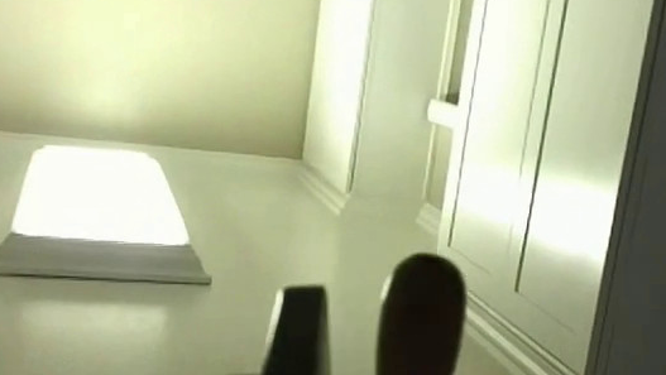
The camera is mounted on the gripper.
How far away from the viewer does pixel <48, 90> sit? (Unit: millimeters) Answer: 4468mm
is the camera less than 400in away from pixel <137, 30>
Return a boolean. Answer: true
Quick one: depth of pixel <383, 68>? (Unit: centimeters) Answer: 425cm
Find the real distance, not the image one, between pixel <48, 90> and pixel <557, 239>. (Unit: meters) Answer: 2.90m
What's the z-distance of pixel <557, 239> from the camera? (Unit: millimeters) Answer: 2348mm
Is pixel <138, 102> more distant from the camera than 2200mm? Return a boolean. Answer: true
